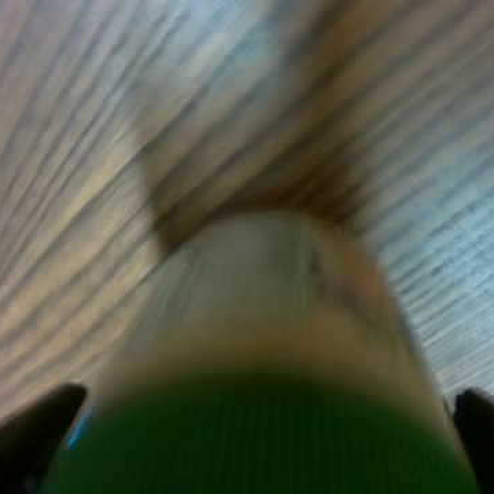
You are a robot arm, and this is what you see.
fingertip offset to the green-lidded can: left by 0.001 m, up by 0.028 m, back by 0.026 m
